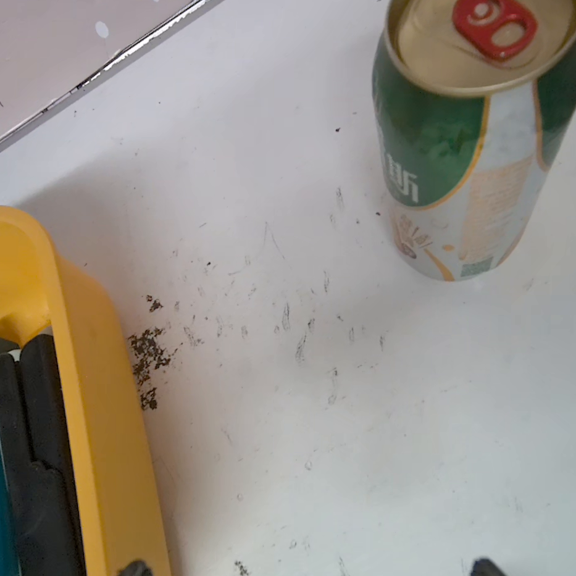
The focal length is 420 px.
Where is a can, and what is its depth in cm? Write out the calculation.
Pixel: (484, 52)
Edge pixels: (378, 130), (565, 130)
Size in the image = 565 - 378 = 187 px
Actual size ~ 5.6 cm
Distance from the camera = focal length * actual size / size in the image = 420 * 5.6 / 187 = 12.6 cm
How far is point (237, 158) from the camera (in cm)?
27.2
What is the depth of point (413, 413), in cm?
20.7
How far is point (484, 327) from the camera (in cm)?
20.9
